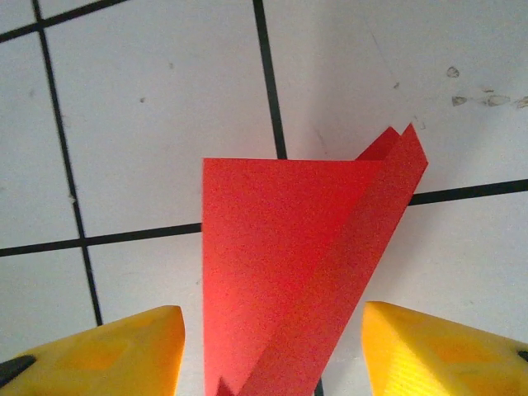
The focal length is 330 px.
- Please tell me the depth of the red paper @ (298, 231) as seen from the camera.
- About 11.7 cm.
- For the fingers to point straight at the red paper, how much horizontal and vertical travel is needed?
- Right by 1.0 cm / up by 1.0 cm.
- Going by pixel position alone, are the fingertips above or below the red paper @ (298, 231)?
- Below.
